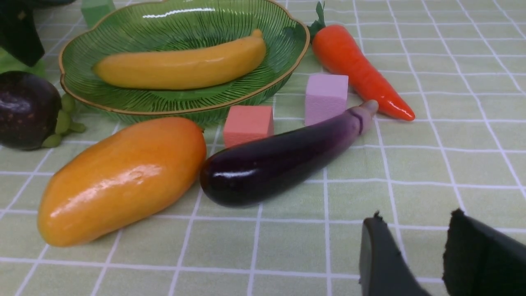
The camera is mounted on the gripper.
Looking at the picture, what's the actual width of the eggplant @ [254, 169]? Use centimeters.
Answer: Width-wise, the eggplant @ [254, 169] comes in at 3.8 centimeters.
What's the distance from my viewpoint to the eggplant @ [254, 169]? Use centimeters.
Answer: Relative to the camera, the eggplant @ [254, 169] sits at a depth of 24.5 centimeters.
